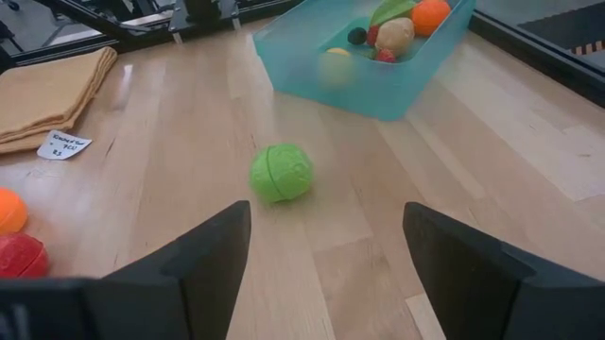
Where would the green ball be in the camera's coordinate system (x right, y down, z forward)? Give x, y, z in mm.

-15, 0, 241

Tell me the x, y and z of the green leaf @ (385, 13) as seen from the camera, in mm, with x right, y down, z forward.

114, -209, 417

